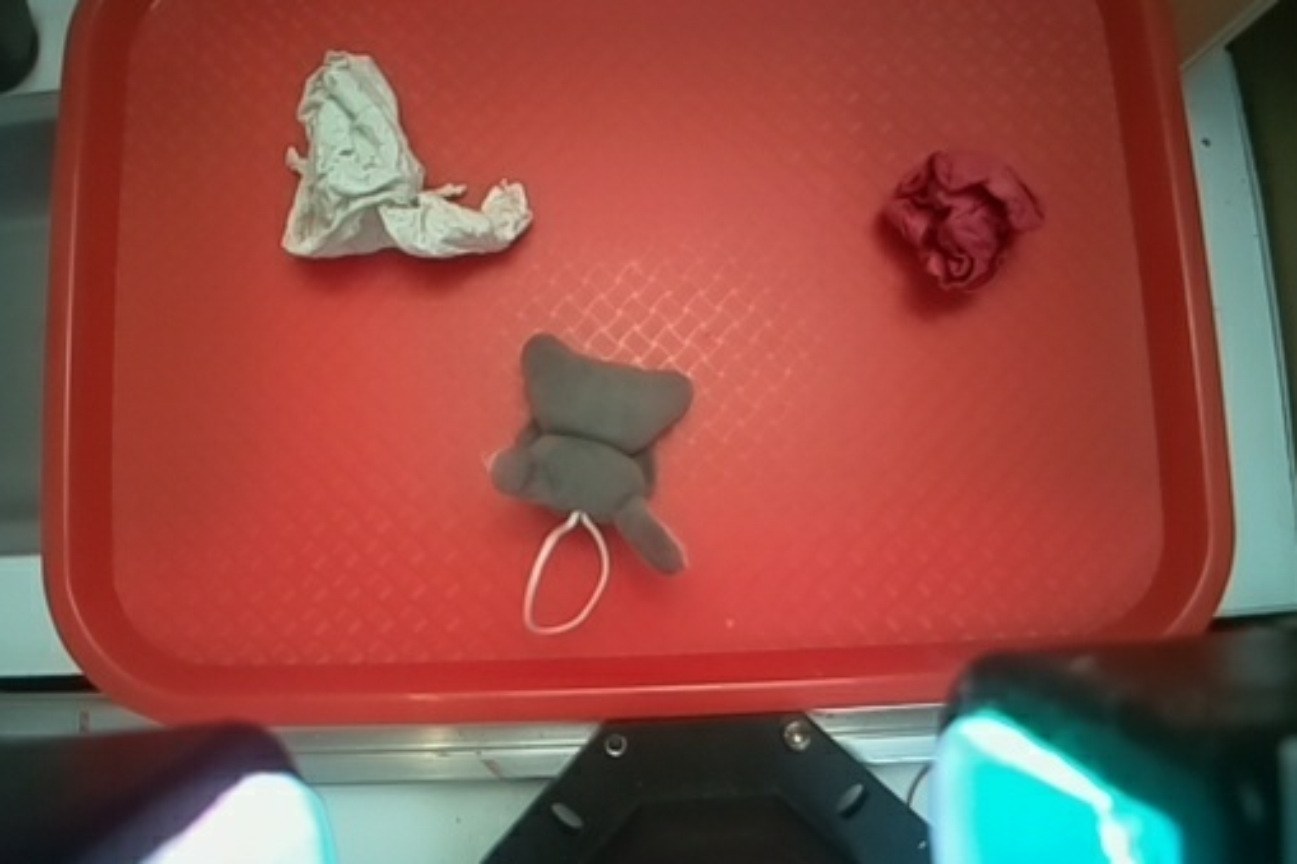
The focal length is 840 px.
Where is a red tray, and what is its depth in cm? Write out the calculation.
Position in the image: (635, 648)
Endpoints: (51, 318), (1204, 275)
Apparent span = √((1204 − 51)² + (318 − 275)²) = 1154 px
Actual span ≈ 40.5 cm
Depth = focal length × actual span ÷ apparent span = 840 × 40.5 ÷ 1154 = 29.5 cm
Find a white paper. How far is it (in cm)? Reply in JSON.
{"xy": [383, 174], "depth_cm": 25.4}
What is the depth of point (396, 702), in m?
0.275
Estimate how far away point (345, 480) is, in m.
0.289
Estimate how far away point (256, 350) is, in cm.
29.1
